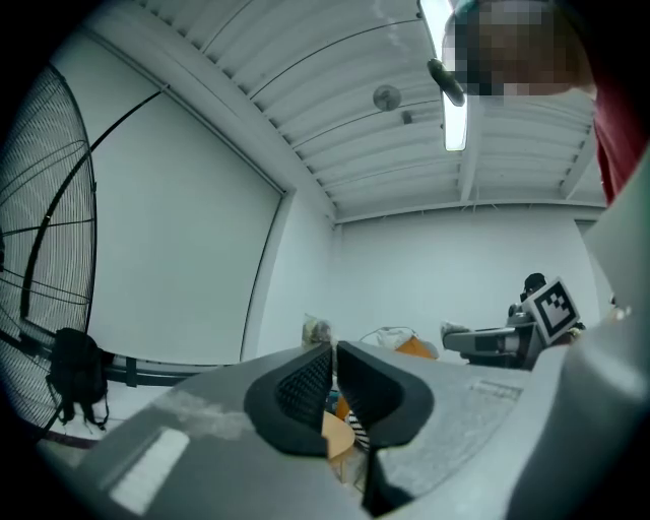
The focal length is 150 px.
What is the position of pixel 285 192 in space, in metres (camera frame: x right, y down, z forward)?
(-0.541, -0.888, 1.834)

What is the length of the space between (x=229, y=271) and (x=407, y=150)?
87.10 inches

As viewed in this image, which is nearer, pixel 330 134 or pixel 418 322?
pixel 330 134

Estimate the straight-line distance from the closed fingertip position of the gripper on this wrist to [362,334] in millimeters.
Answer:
1942

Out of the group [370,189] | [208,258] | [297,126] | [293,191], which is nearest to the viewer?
[208,258]

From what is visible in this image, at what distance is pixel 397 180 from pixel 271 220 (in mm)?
1679

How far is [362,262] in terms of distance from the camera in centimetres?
217.2

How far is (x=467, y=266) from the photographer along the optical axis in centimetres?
150.3

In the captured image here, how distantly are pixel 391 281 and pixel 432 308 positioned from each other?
23.36 inches

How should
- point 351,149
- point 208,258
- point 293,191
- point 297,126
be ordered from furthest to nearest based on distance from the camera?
point 293,191 > point 351,149 > point 297,126 > point 208,258

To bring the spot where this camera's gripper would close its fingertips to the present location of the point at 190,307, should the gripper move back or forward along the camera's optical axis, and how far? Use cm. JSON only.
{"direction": "forward", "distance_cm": 76.8}

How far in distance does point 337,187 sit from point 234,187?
137.3cm

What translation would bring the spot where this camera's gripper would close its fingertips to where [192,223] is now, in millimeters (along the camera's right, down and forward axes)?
(-1048, -341, 822)

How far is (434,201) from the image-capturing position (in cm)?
177.4

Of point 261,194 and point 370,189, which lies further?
point 370,189

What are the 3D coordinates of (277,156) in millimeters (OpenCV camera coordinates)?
(-543, -1133, 1426)

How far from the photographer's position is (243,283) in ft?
4.289

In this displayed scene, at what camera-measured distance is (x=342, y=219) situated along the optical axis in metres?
2.428

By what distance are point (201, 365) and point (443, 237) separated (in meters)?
2.921

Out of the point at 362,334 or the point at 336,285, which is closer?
the point at 362,334

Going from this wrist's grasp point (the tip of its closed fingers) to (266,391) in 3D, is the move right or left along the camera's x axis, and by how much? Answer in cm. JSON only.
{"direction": "left", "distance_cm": 3.7}

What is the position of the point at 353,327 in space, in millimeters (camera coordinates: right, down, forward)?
(334, 856, 1871)

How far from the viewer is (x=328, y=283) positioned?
2.233 m

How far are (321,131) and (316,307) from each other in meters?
2.059

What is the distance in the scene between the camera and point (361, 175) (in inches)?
71.63

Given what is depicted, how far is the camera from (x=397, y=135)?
1.254 m

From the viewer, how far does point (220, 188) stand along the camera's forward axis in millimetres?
1137
